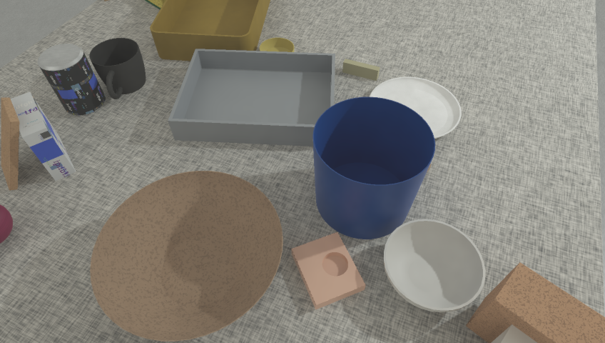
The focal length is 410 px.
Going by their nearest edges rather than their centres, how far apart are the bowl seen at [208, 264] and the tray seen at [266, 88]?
13cm
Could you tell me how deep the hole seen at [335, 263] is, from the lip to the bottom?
1cm
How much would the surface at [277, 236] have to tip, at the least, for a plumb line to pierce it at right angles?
61°
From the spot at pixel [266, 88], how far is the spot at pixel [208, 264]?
38cm
